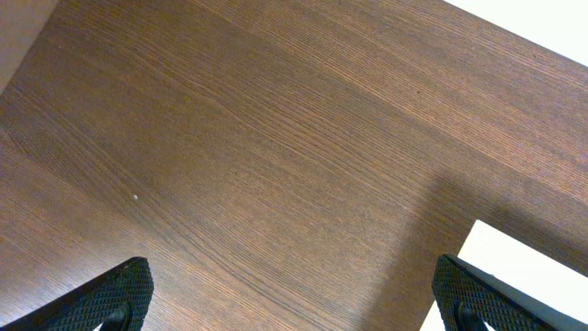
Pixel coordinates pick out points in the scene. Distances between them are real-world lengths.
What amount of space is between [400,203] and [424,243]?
52 mm

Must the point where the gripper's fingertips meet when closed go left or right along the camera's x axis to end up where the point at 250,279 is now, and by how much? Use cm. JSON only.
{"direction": "left", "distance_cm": 5.1}

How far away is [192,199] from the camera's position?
0.359 metres

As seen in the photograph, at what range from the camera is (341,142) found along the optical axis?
1.167 feet

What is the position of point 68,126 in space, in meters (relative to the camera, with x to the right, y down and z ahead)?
(-0.292, -0.051, 0.380)

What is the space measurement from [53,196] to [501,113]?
0.555 metres

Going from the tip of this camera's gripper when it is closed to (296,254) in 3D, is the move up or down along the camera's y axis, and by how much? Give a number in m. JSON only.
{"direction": "down", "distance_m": 0.068}

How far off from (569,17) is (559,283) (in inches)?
11.51

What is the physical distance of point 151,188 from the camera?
1.193 ft

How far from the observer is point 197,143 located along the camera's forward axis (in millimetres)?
366

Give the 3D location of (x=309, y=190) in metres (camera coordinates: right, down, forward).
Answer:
(0.016, 0.029, 0.352)

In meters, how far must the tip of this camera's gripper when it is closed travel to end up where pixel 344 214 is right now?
0.258

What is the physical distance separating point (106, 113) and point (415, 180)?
392 mm

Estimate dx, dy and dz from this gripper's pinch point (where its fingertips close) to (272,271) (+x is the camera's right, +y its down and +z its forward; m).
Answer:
(-0.026, 0.088, 0.248)

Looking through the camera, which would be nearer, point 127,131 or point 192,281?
point 192,281

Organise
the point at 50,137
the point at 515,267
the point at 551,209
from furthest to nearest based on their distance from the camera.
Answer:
1. the point at 50,137
2. the point at 551,209
3. the point at 515,267

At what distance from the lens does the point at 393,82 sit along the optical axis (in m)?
0.360

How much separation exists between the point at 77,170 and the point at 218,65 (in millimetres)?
221

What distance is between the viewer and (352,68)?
365 millimetres

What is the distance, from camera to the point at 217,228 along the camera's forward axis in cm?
35.3

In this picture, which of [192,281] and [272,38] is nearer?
[192,281]

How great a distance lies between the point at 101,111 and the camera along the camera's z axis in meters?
0.379

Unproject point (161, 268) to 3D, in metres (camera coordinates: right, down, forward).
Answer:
(-0.159, 0.122, 0.352)

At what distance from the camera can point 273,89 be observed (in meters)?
0.368

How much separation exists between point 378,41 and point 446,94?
105 millimetres

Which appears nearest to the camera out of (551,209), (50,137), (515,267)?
(515,267)

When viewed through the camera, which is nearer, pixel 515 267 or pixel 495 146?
pixel 515 267
